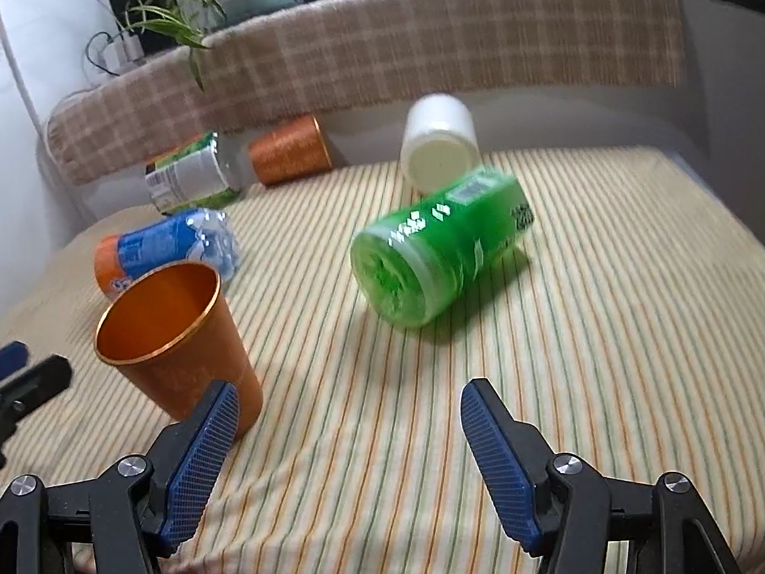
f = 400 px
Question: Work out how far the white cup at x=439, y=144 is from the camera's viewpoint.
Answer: Approx. 0.314 m

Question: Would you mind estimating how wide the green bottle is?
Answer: Approx. 0.056 m

